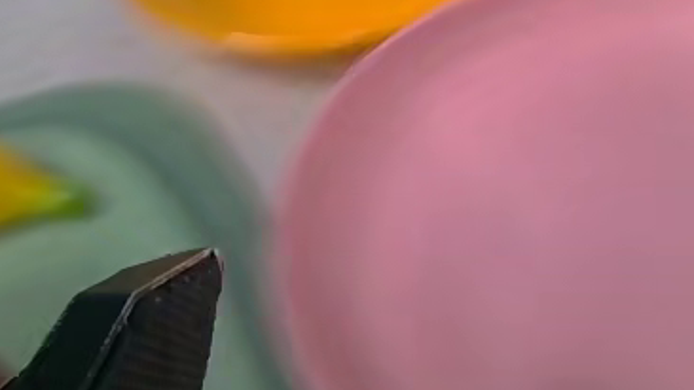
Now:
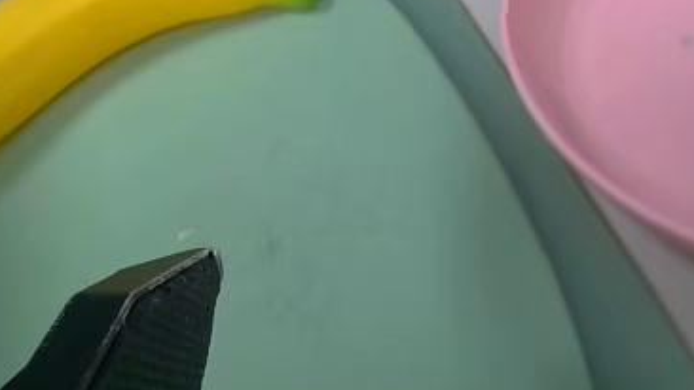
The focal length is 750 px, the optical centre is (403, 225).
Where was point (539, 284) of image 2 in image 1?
out of view
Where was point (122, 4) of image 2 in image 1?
out of view
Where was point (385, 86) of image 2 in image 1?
hidden
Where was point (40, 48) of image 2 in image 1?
out of view
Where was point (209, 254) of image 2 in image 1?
on the gripper
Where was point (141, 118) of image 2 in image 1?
out of view
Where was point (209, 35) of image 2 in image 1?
out of view
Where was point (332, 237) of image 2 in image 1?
out of view
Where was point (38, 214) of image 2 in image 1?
out of view
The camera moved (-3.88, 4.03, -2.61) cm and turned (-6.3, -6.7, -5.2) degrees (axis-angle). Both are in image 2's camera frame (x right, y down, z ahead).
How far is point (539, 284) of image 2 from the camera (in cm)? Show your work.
Same point in image 1: out of view, so can't triangulate
Depth by eye: about 18.7 cm
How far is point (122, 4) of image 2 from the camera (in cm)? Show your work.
Same point in image 1: out of view, so can't triangulate
Depth by eye: about 25.8 cm
